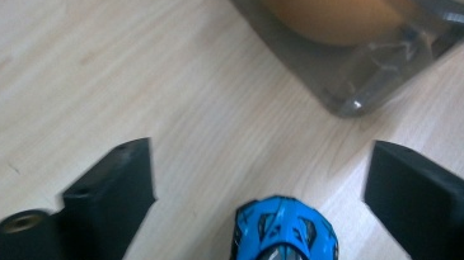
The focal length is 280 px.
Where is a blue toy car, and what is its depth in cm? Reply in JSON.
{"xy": [285, 244], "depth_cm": 17.1}
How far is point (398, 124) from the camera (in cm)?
22.5
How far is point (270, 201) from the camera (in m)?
0.186
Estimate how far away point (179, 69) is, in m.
0.240
